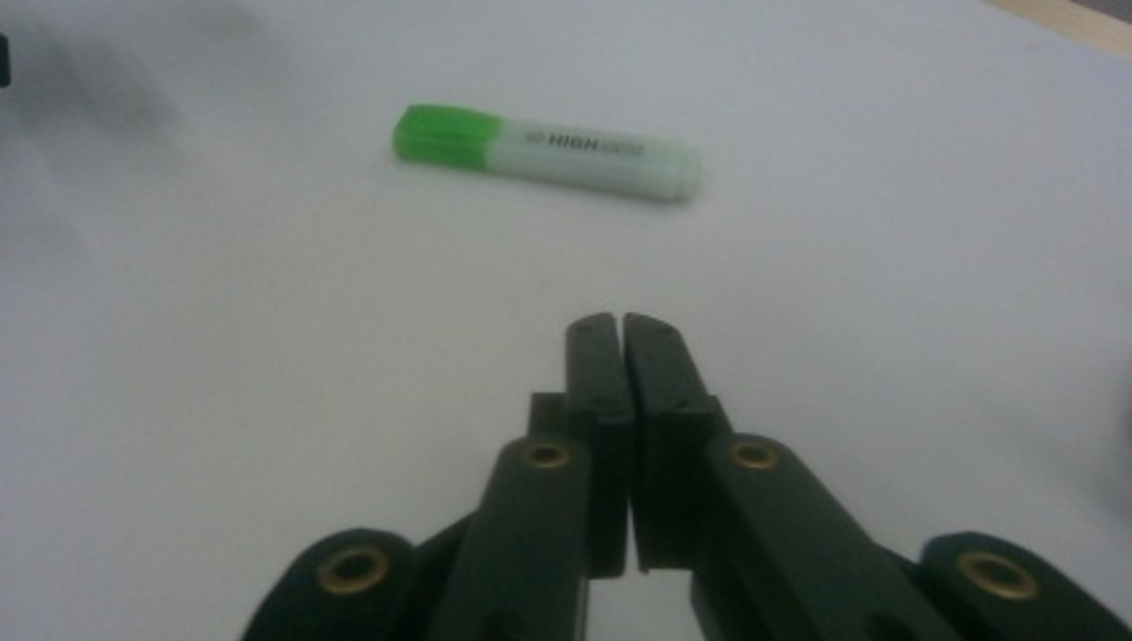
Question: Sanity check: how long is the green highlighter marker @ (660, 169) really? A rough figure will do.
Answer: 12 cm

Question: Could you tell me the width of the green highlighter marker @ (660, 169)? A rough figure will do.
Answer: 2 cm

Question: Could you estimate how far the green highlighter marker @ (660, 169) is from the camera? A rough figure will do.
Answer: 22 cm

